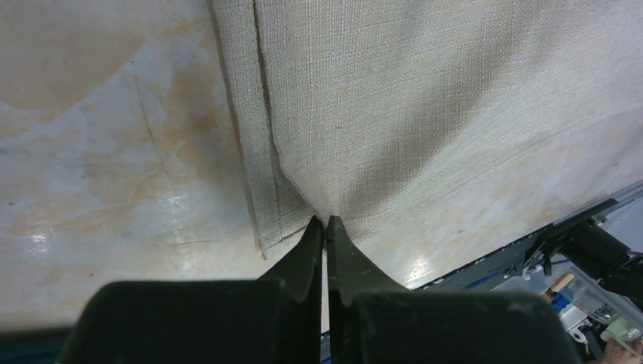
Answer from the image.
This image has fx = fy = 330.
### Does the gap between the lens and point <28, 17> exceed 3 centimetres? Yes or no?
yes

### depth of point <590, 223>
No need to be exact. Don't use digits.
forty-six centimetres

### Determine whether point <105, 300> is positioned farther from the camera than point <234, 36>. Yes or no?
no

